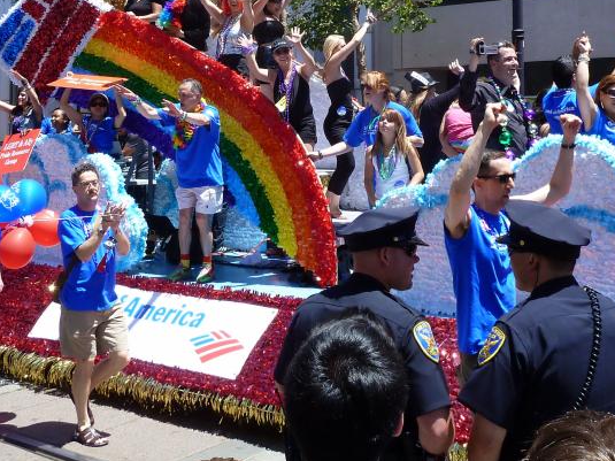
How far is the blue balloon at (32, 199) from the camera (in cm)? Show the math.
Edges: (23, 178), (34, 214)
Real size ≈ 27.3 cm
Apparent size = √((34 - 23)² + (214 - 178)²) = 38 px
Focal length ≈ 910 px
Distance from the camera = focal length × real size / apparent size = 910 × 27.3 / 38 = 653.8 cm
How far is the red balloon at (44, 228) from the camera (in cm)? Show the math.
Edges: (46, 208), (46, 247)
Real size ≈ 28.0 cm
Apparent size = 247 - 208 = 39 px
Distance from the camera = focal length × real size / apparent size = 910 × 28.0 / 39 = 653.3 cm
